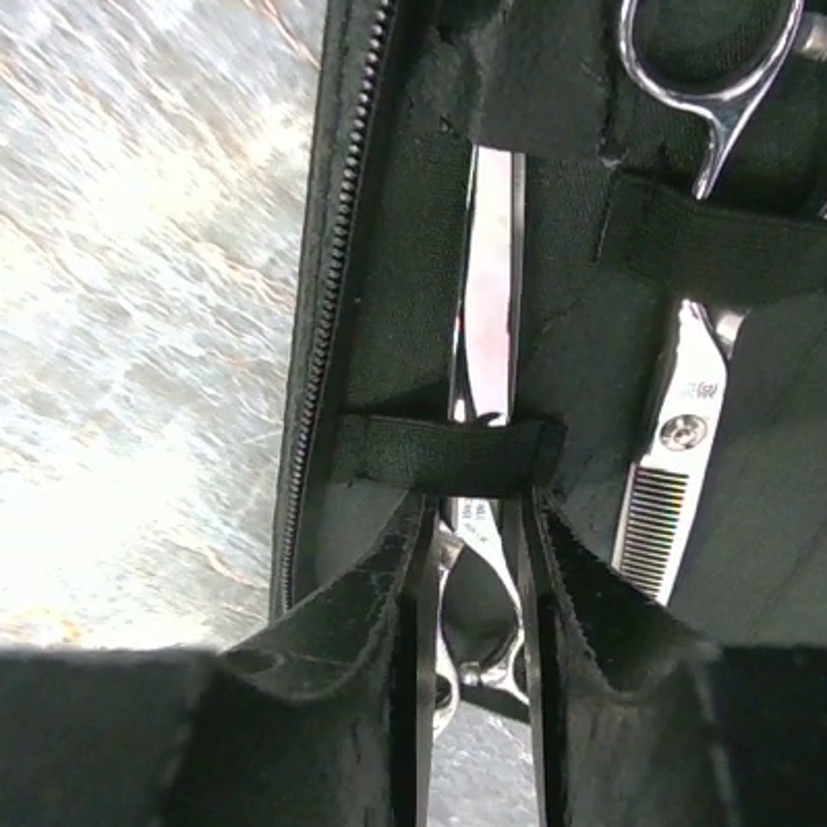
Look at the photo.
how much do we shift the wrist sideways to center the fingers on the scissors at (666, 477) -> Right 1.4 in
